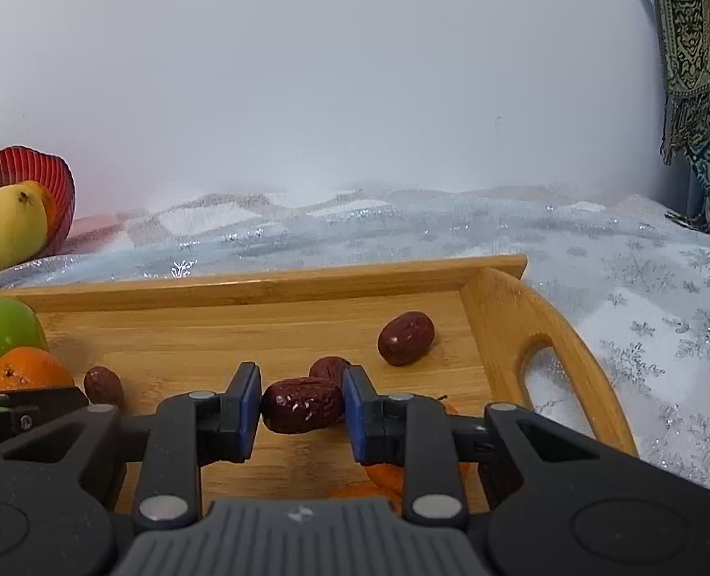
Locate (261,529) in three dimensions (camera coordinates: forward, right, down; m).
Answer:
(0.054, -0.011, 0.031)

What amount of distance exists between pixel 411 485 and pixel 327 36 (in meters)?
0.52

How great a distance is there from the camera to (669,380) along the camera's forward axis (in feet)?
0.68

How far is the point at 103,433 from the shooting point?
7.4 cm

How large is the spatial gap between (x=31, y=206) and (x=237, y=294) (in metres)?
0.23

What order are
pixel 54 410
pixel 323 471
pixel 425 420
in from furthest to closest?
pixel 323 471 → pixel 54 410 → pixel 425 420

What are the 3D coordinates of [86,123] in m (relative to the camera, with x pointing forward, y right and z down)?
(0.519, -0.352, -0.217)

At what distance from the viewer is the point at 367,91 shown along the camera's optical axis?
0.51 meters

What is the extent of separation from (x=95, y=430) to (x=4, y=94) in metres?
0.68

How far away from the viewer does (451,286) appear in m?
0.28

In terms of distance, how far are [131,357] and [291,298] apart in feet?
0.34

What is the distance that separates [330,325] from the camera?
0.857ft

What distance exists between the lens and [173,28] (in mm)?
464

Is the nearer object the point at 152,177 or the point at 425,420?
the point at 425,420

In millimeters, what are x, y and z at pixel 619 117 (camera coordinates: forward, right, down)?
(512, 350, -212)

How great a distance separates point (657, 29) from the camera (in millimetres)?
422

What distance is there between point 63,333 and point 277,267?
0.16m

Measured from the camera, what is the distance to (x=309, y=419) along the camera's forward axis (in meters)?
0.13

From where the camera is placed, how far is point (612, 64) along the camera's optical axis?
0.48 m

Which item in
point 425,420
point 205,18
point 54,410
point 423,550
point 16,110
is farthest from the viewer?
point 16,110

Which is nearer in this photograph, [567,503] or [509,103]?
[567,503]

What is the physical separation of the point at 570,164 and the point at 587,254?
26.4 cm
